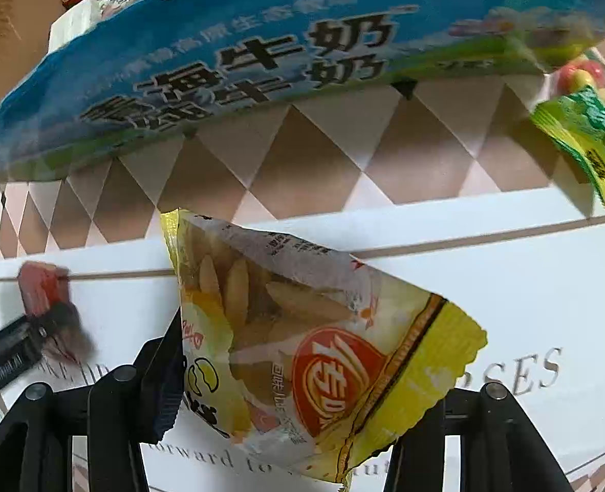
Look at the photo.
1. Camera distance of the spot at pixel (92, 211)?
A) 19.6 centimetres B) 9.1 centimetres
A)
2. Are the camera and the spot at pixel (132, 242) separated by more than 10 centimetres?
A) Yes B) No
A)
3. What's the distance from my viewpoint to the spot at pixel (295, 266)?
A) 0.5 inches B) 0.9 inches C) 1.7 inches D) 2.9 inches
D)
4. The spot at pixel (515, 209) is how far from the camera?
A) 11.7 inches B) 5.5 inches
B)
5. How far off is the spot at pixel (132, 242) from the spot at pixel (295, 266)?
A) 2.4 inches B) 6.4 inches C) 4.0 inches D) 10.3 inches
B)
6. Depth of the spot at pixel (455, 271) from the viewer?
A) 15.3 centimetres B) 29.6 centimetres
A)
